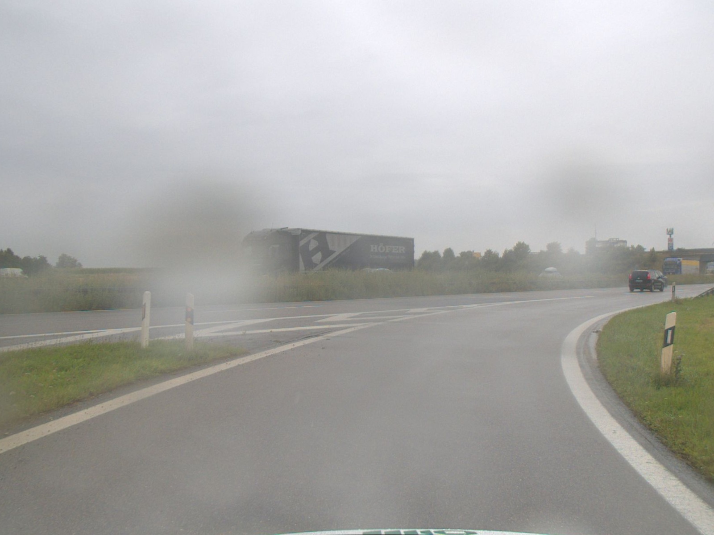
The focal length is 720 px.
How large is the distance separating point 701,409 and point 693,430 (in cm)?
113

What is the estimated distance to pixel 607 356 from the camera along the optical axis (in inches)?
475

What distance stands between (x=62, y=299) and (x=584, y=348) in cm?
1787

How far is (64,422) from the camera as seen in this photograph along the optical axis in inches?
271

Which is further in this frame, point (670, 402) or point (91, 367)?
point (91, 367)

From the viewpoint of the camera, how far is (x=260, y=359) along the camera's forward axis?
11.5 metres

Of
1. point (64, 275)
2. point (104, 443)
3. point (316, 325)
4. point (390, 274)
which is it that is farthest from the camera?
point (390, 274)

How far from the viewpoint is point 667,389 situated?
8.84 meters

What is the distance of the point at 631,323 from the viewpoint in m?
18.7

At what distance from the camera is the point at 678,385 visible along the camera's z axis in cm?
933

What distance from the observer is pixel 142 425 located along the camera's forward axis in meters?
6.81

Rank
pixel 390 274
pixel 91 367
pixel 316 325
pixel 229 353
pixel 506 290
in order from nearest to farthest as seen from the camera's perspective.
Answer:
pixel 91 367, pixel 229 353, pixel 316 325, pixel 390 274, pixel 506 290

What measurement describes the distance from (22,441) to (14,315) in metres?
18.2

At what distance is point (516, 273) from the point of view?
5528cm

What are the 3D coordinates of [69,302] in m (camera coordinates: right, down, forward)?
(-9.66, 1.11, 24.60)

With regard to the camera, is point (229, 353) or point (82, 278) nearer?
point (229, 353)

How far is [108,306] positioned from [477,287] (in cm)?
2822

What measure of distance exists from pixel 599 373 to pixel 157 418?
6.59 metres

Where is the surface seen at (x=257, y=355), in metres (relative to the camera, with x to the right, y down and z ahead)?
(-1.66, 1.40, 12.14)

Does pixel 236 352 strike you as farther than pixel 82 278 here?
No

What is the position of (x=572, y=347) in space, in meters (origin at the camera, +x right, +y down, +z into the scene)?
(4.24, 1.50, 14.03)

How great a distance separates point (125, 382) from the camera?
8.95 meters

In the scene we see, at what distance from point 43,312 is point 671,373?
66.6 feet
